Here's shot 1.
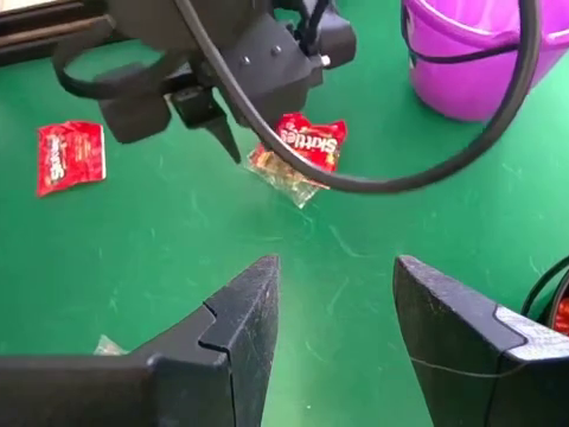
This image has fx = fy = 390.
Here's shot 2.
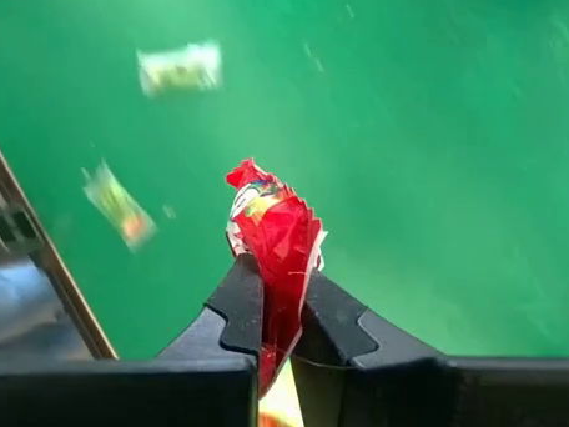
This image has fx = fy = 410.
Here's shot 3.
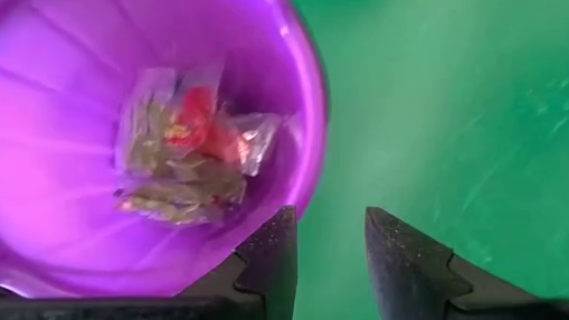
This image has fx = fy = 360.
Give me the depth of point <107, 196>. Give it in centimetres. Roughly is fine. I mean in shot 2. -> 37 centimetres
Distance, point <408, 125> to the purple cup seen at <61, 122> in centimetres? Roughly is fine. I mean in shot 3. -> 24 centimetres
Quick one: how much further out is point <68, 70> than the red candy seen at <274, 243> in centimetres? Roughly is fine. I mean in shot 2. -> 28 centimetres
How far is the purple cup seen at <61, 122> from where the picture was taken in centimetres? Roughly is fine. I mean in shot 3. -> 22 centimetres
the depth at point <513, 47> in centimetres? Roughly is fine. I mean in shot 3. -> 30 centimetres
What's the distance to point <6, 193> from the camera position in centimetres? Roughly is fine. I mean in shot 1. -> 43 centimetres
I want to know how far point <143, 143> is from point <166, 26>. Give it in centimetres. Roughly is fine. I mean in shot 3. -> 8 centimetres
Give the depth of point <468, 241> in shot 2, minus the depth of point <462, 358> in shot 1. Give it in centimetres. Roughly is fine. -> 26 centimetres
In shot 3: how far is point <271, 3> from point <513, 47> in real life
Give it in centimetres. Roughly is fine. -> 25 centimetres
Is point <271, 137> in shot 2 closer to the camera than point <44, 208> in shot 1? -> yes
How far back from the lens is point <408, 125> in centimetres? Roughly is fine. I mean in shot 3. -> 29 centimetres
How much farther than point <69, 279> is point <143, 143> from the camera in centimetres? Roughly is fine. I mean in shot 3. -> 8 centimetres
